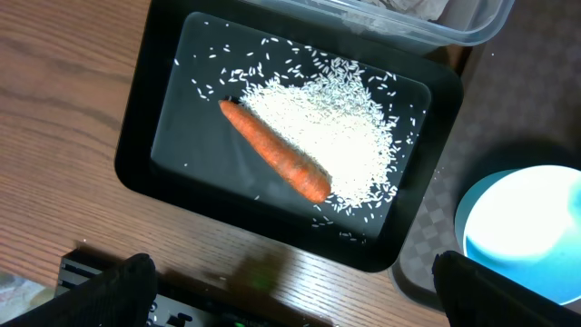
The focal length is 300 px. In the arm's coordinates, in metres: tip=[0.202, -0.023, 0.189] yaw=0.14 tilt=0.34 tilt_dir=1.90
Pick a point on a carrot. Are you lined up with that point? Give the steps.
Carrot: at (300, 172)
Where the gripper would land: (304, 179)
Gap right in the image ≈ -0.005 m
Gap up in the image ≈ 0.006 m
Image right, in the arm's axes = (cos(yaw), sin(yaw)) = (cos(0.14), sin(0.14)) = (0.990, 0.140)
Image up, in the arm's axes = (-sin(yaw), cos(yaw)) = (-0.140, 0.990)
Move = gap right × image right + gap up × image up = -0.005 × (0.990, 0.140) + 0.006 × (-0.140, 0.990) = (-0.006, 0.005) m
New position = tip + move = (0.202, -0.023) + (-0.006, 0.005) = (0.196, -0.018) m
Distance to move = √((-0.006)² + 0.005²) = 0.008 m
Lined up (within 0.02 m)? 0.008 < 0.02, so yes
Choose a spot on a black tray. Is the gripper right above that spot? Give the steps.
Black tray: at (154, 173)
Where the gripper would land: (304, 179)
Gap right in the image ≈ -0.157 m
Gap up in the image ≈ -0.002 m
Image right, in the arm's axes = (cos(yaw), sin(yaw)) = (cos(0.14), sin(0.14)) = (0.990, 0.140)
Image up, in the arm's axes = (-sin(yaw), cos(yaw)) = (-0.140, 0.990)
Move = gap right × image right + gap up × image up = -0.157 × (0.990, 0.140) + (-0.002) × (-0.140, 0.990) = (-0.155, -0.024) m
New position = tip + move = (0.202, -0.023) + (-0.155, -0.024) = (0.047, -0.047) m
Distance to move = √((-0.155)² + (-0.024)²) = 0.157 m
Lined up (within 0.02 m)? 0.157 ≥ 0.02, so no
